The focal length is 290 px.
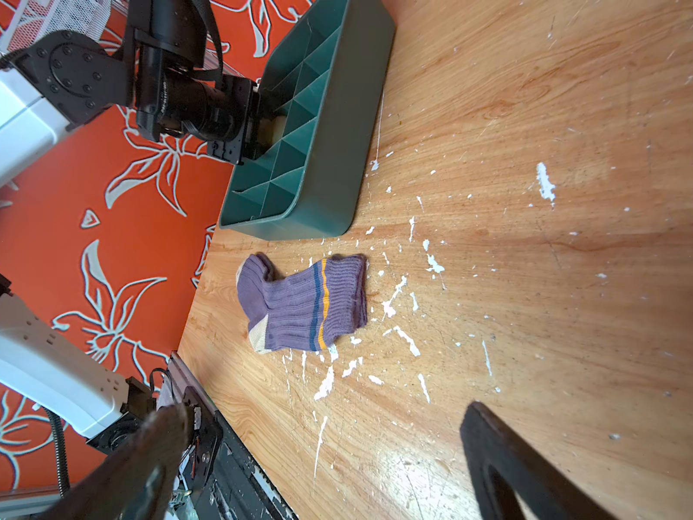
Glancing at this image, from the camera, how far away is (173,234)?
28.62 inches

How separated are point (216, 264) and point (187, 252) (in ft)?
0.520

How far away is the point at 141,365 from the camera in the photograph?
0.683 metres

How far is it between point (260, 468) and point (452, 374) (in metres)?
0.266

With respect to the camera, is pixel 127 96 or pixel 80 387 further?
pixel 80 387

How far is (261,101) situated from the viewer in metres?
0.380

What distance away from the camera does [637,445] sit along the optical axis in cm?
14.6

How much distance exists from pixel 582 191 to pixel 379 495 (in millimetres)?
239

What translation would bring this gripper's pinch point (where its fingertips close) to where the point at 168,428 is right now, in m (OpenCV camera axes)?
(-0.043, -0.002, -0.013)

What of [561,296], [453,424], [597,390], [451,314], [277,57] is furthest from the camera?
[277,57]

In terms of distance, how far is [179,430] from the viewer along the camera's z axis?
8.9 centimetres

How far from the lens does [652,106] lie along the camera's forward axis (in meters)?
0.175

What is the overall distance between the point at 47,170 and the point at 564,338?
2.866 feet

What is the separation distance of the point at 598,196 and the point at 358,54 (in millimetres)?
276

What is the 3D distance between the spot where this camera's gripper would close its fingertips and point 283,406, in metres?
0.274

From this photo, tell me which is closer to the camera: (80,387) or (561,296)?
(561,296)

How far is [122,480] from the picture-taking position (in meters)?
0.064

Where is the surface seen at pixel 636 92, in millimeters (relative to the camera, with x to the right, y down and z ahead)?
(168, -92, 182)

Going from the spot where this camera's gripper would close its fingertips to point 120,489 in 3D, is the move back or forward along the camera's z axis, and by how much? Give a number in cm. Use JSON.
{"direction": "back", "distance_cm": 3.2}

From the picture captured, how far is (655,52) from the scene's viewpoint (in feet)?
0.591

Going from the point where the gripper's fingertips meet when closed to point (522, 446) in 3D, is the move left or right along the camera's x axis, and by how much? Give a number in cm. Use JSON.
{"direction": "right", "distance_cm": 5.2}

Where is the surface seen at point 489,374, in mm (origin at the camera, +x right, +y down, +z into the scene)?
(90, 68, 196)

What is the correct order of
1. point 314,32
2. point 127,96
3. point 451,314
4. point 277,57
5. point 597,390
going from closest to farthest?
point 597,390, point 451,314, point 127,96, point 314,32, point 277,57

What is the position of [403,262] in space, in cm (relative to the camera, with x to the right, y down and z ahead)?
(5.0, 0.2, 26.9)

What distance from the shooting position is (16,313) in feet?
0.993

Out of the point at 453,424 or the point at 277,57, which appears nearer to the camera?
the point at 453,424

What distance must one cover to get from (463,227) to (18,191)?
0.818 metres
